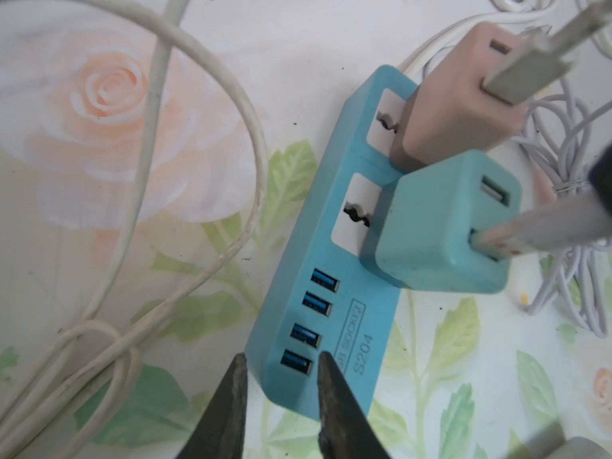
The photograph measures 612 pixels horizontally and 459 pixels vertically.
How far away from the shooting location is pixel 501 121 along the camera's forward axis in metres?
0.10

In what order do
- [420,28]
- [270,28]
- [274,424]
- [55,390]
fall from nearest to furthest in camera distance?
[55,390]
[274,424]
[270,28]
[420,28]

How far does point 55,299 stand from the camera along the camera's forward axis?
101mm

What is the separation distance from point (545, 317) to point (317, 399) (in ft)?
0.64

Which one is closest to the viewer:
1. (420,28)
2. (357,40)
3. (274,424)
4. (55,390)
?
(55,390)

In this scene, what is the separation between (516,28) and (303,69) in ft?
0.73

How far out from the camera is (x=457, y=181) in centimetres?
9.0

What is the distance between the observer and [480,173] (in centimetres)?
9.1

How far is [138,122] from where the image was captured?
0.394 feet

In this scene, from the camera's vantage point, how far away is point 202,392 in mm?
117

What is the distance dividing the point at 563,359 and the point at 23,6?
373 millimetres

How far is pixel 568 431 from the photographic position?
0.20 metres

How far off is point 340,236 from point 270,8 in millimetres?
138

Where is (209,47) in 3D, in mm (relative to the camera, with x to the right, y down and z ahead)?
(-53, -93, 138)

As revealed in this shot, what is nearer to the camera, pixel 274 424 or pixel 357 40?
pixel 274 424

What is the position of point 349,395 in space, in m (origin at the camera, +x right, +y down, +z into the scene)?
(0.012, 0.043, 0.077)

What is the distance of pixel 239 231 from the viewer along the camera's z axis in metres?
0.13

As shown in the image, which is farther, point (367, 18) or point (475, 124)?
point (367, 18)

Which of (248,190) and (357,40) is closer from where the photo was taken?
(248,190)

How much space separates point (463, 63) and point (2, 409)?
0.20m

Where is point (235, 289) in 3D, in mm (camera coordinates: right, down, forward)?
(-34, 27, 128)

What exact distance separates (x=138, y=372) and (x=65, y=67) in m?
0.13

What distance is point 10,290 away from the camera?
0.314 ft
